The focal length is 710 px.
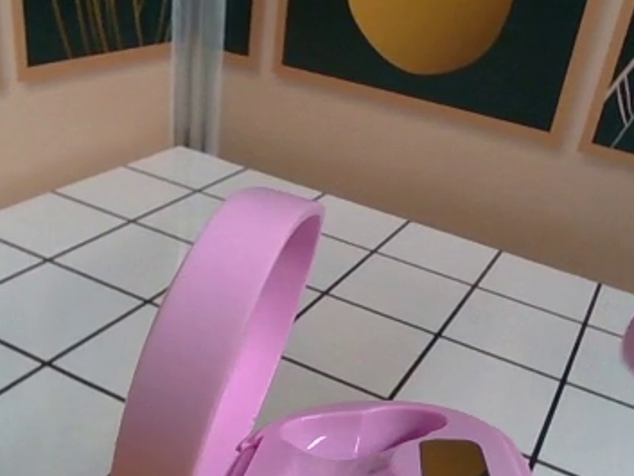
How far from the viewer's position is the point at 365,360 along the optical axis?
1.655 ft

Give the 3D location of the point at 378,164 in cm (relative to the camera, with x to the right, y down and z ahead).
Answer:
(6.9, -8.1, 80.7)

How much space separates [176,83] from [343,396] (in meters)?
0.515

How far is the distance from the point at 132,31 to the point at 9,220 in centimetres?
25.0

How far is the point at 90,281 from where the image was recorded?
558mm

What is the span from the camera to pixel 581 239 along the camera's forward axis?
2.384 feet

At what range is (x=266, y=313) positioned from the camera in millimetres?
101

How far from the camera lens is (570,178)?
2.347ft

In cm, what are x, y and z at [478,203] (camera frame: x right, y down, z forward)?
(17.5, -3.6, 76.7)

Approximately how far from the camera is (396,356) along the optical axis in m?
0.514

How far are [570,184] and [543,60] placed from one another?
12.4 centimetres

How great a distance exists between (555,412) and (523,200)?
31.7cm

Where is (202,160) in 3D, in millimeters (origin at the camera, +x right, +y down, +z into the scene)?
(-129, -86, 824)

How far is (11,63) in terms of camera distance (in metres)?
0.644

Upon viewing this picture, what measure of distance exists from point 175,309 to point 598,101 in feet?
2.272

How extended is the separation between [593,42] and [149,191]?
450 mm

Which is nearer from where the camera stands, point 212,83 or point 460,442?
point 460,442

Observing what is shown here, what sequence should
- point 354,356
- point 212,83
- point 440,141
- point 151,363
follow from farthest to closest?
point 212,83
point 440,141
point 354,356
point 151,363

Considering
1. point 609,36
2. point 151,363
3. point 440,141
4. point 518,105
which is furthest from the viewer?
point 440,141

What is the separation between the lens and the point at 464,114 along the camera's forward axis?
29.39 inches

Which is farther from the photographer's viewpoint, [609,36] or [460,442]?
[609,36]

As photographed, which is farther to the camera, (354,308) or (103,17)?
(103,17)

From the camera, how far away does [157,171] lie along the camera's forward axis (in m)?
0.779
